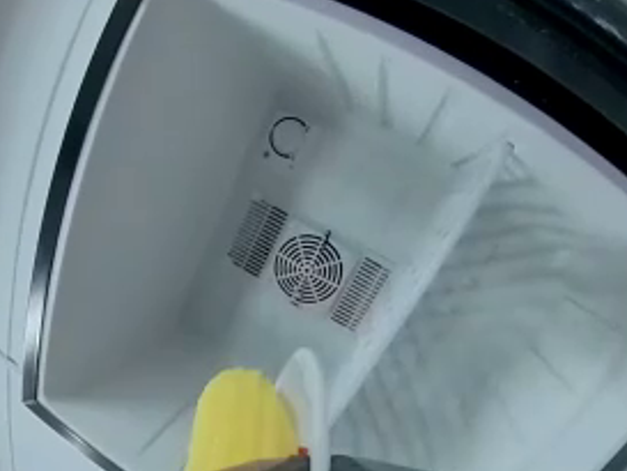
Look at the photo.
To grasp the round fan vent at [308, 265], the gripper must open about 79 mm.
The range from the camera to the round fan vent at [308, 265] is 401 mm.
